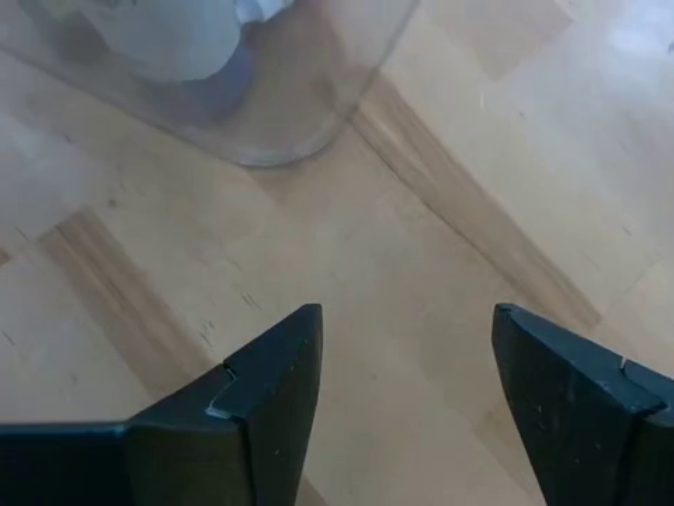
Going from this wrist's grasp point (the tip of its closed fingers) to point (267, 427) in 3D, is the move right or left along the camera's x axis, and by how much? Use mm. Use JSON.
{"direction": "left", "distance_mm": 30}

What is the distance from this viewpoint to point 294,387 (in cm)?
8.2

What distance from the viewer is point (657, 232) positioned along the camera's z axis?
14.7cm

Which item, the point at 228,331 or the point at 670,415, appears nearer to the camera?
the point at 670,415

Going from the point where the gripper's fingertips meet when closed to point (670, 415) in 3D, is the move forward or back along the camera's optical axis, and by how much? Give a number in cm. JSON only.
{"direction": "back", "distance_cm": 5.4}

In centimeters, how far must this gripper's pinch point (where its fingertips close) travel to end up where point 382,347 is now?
3.3

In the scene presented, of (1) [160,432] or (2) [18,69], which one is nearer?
(1) [160,432]

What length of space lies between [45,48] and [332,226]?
0.374 feet

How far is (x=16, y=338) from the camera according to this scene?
0.140 metres

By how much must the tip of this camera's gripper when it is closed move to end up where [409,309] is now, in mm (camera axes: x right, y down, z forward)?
(3, -1, 34)

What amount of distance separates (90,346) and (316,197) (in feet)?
0.262

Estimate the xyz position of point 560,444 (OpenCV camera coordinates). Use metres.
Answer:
(0.038, 0.032, 0.074)

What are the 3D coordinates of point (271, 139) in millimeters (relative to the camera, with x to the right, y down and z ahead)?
(-21, -37, 154)

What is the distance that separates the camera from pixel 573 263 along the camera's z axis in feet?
0.475

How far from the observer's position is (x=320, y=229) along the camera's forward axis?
0.483 feet

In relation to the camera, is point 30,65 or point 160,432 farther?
point 30,65

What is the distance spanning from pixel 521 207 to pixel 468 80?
1.94 inches

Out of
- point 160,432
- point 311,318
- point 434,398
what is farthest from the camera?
point 434,398

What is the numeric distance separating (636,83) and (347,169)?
11.3cm

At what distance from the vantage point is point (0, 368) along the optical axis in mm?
138

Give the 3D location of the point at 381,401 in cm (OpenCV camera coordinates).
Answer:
(1.3, 4.4, 13.6)

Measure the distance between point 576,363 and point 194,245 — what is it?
0.114 metres

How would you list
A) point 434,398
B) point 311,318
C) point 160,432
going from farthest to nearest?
1. point 434,398
2. point 311,318
3. point 160,432

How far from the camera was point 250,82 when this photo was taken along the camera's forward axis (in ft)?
0.521

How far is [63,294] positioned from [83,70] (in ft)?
0.245

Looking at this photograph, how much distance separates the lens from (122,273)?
144 mm

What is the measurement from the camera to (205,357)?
0.455ft
